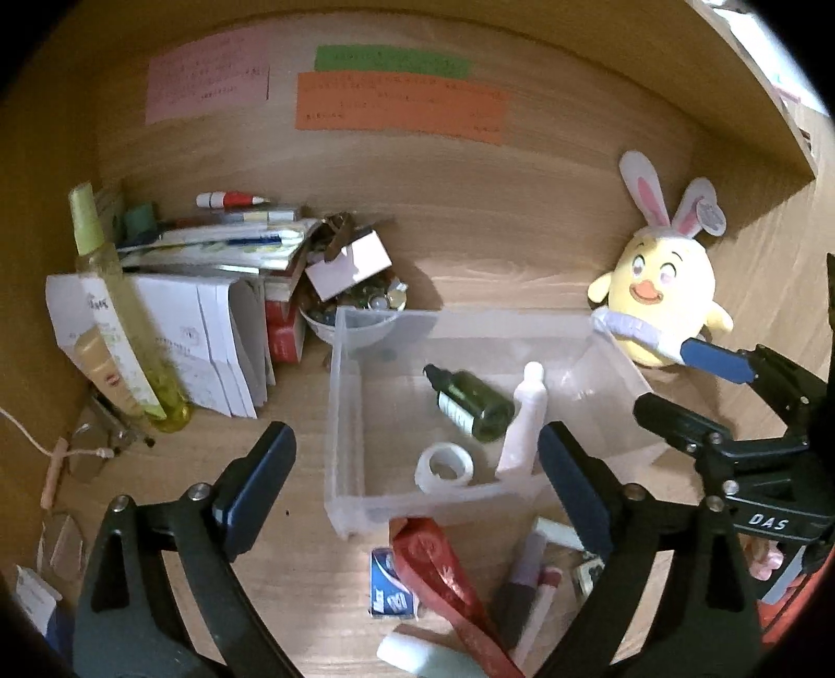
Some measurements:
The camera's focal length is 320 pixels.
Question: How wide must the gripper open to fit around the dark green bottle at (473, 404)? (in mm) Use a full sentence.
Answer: The real-world width of the dark green bottle at (473, 404) is close to 40 millimetres.

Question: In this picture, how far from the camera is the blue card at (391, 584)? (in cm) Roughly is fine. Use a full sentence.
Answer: The blue card at (391, 584) has a depth from the camera of 16 centimetres.

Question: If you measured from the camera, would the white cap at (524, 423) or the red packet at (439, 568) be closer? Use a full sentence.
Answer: For the white cap at (524, 423) versus the red packet at (439, 568), closer to the camera is the red packet.

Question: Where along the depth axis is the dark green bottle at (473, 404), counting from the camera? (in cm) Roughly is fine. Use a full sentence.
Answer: The distance from the camera to the dark green bottle at (473, 404) is 23 centimetres.

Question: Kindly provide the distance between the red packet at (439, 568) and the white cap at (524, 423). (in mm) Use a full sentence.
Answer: The 3D distance between the red packet at (439, 568) and the white cap at (524, 423) comes to 152 millimetres.

